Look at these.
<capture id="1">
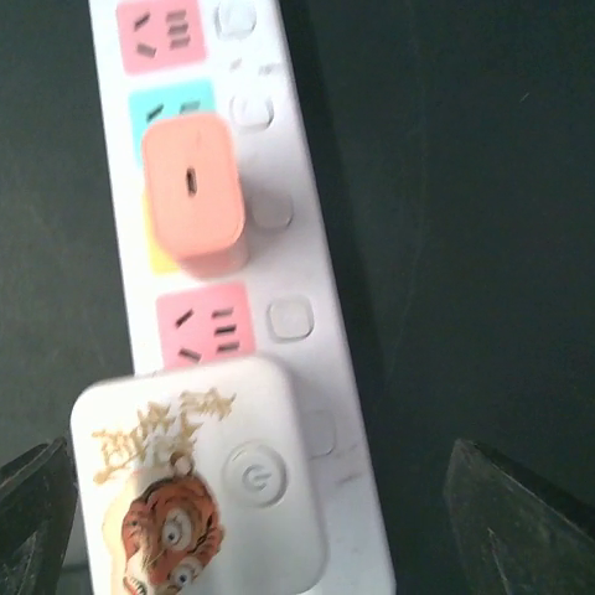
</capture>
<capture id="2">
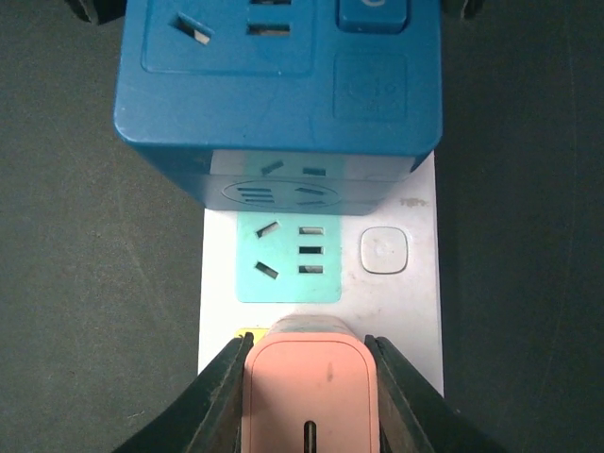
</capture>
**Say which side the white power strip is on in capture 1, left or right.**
left

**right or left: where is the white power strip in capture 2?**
right

